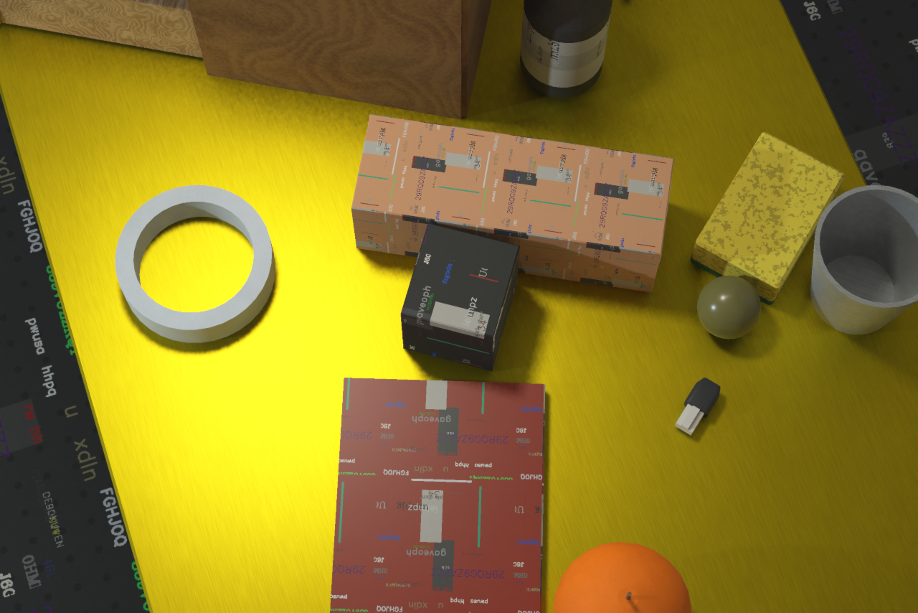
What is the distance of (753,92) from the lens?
1.21 m

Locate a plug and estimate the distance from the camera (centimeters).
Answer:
(698,405), 112.2 centimeters

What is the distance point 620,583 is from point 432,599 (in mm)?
123

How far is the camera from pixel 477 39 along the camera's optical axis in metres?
1.18

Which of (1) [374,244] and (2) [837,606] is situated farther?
(1) [374,244]

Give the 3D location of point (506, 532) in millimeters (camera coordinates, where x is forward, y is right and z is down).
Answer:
(1094, 29, 136)

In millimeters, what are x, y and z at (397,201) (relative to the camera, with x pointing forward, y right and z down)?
(1114, -38, -65)

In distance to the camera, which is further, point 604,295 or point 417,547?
point 604,295

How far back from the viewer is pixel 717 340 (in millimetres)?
1150

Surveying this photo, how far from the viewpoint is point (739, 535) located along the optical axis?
3.625ft

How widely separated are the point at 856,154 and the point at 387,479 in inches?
45.84

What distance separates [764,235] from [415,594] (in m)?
0.31

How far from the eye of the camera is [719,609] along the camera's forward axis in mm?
1089

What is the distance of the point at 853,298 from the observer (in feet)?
3.53

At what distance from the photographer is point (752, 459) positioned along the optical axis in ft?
3.68

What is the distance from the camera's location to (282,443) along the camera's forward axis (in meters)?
1.12

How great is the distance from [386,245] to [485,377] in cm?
10.7
